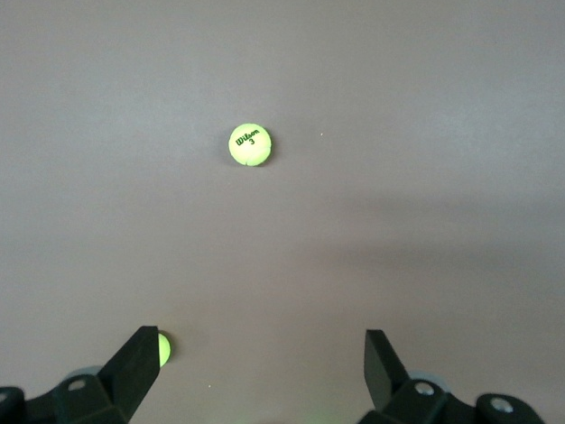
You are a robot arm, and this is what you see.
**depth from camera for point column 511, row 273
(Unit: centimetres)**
63.8 centimeters.

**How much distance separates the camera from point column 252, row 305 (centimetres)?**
65.8 centimeters.

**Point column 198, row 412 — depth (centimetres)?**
69.6 centimeters.

